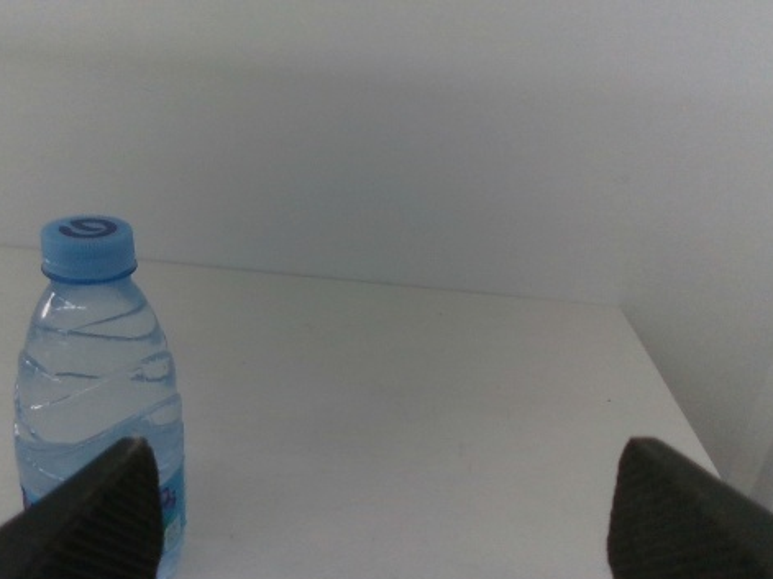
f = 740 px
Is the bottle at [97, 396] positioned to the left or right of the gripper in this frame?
left

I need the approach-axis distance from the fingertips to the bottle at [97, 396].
~0.144 meters

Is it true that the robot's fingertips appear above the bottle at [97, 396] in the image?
no

